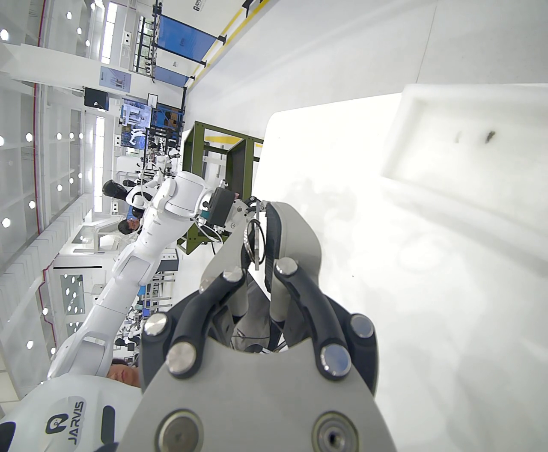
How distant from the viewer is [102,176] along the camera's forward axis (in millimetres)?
5641

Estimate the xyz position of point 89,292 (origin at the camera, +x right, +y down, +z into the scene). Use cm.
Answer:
(-458.1, 191.2, 511.2)

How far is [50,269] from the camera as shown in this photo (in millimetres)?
4528

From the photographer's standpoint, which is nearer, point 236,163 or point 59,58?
point 236,163

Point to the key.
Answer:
(256,252)

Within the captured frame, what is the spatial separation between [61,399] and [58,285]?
258.01 inches

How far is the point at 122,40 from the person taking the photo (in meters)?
4.47

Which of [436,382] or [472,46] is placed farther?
[472,46]

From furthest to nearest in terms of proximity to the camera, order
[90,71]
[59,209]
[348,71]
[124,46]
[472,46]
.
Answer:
[59,209], [124,46], [90,71], [348,71], [472,46]

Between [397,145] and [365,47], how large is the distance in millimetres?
1232

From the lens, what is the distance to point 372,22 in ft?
3.52

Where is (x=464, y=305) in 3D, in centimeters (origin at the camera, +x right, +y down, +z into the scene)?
(27.1, 11.9, 25.7)

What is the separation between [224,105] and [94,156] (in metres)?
4.71

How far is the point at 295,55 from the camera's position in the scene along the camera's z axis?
1692mm

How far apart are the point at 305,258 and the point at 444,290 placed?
0.32 meters

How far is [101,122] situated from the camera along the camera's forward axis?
5.37m

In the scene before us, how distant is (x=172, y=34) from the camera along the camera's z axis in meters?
3.06

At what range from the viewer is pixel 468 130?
0.25 metres
